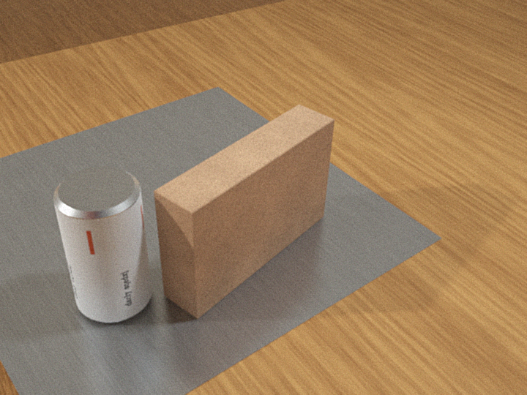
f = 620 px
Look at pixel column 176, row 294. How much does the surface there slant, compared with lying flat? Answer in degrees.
90 deg

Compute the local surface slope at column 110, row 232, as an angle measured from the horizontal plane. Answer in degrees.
90 deg

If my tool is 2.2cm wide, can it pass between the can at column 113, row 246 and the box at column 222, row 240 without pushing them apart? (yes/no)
no

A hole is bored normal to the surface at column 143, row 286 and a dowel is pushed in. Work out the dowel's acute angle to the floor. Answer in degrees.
0 deg

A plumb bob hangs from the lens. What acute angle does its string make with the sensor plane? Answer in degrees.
38 deg

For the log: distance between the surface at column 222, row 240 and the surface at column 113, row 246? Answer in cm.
8.9cm

